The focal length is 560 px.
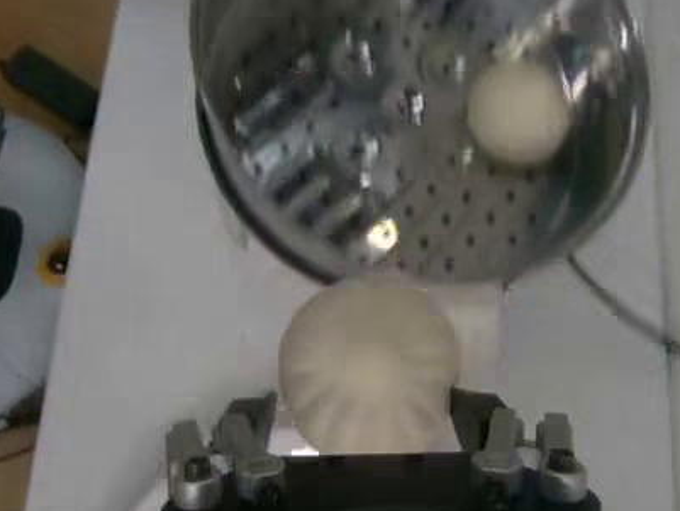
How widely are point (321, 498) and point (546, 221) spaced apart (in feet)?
1.016

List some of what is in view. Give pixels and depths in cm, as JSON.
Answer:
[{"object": "bun", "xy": [368, 357], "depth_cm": 23.2}]

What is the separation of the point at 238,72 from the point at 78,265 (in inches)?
9.04

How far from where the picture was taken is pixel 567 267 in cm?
57.6

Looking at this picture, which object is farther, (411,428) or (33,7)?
(33,7)

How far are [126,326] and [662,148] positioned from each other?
2.016ft

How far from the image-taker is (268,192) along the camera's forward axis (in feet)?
1.247

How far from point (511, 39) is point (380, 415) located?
1.073 ft

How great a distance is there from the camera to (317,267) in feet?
1.169

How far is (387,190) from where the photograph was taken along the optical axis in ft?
1.300

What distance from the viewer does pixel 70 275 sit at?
0.492 metres

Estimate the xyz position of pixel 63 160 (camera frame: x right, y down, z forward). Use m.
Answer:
(-0.502, -0.171, 1.030)

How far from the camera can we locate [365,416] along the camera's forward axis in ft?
0.744

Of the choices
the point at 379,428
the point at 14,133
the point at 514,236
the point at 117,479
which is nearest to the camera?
the point at 379,428

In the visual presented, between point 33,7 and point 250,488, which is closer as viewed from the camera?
point 250,488

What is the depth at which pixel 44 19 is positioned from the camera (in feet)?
4.385

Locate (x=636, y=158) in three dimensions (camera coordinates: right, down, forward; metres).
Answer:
(0.190, -0.061, 0.355)

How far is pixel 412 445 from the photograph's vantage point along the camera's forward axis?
0.225 meters
